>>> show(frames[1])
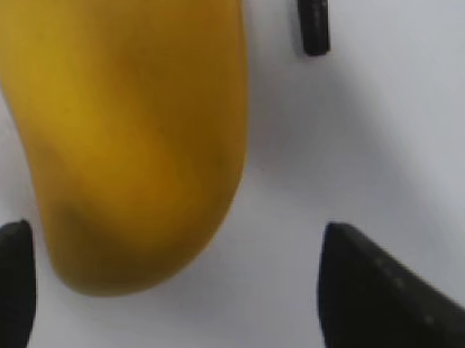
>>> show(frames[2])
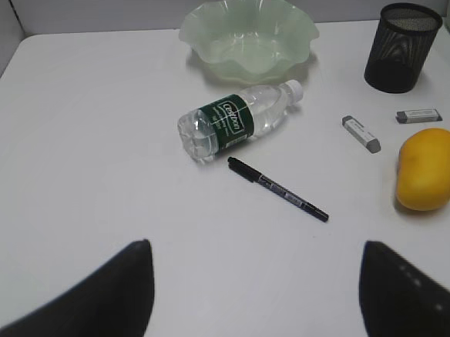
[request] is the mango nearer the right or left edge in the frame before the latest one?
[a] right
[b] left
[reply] [b] left
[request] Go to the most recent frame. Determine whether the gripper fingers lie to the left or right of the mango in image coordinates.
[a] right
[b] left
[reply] [b] left
